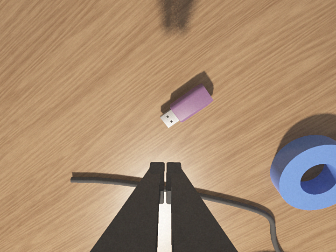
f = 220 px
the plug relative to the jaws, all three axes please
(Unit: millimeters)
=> 17 right / 18 up / 59 forward
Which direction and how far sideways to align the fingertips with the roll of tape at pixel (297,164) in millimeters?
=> 111 right
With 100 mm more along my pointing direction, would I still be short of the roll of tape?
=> No
